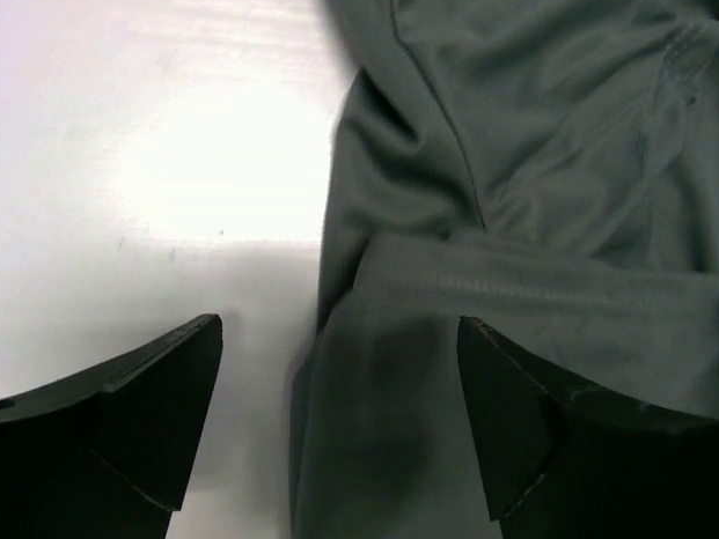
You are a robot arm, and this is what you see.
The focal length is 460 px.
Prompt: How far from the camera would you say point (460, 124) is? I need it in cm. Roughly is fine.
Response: Maybe 17 cm.

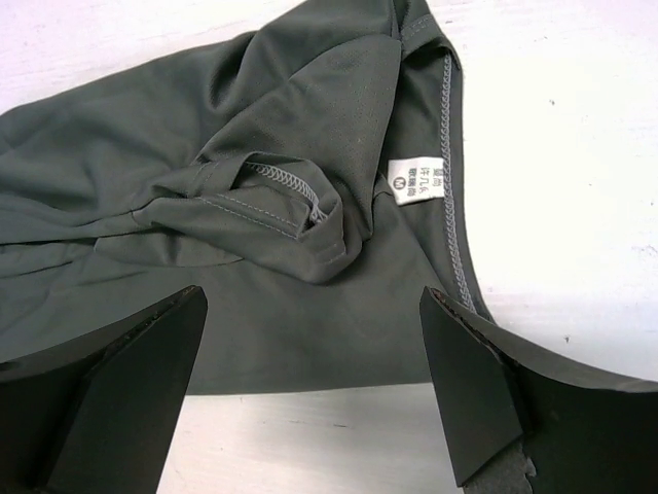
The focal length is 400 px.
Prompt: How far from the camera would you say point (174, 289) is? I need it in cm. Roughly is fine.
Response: Maybe 25 cm.

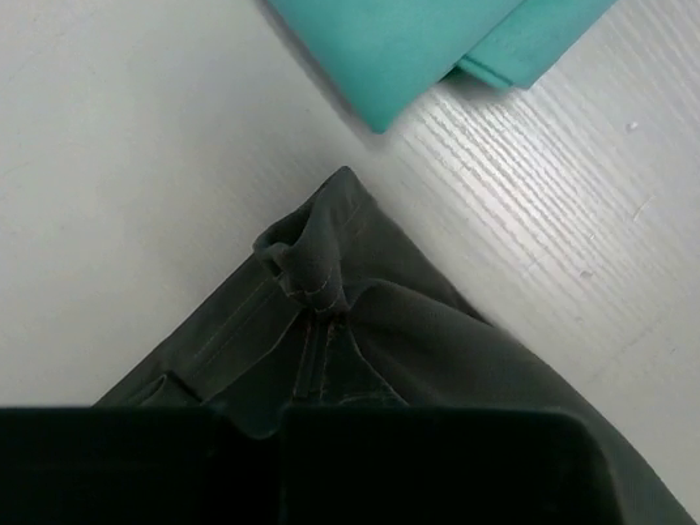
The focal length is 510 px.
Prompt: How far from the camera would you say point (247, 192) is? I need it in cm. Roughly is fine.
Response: Maybe 22 cm.

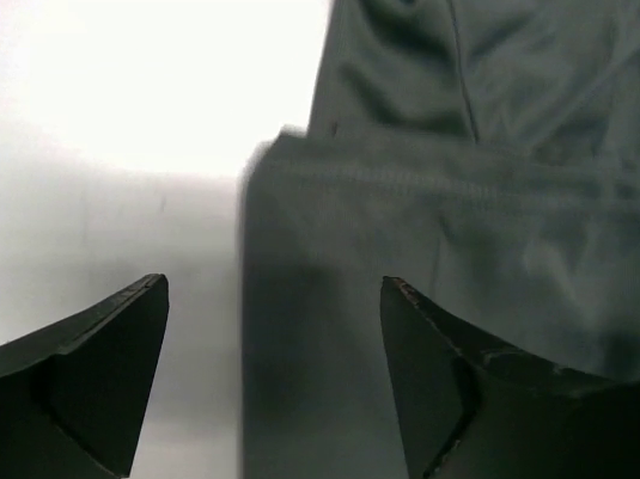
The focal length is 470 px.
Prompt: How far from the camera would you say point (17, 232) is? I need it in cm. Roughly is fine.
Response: Maybe 18 cm.

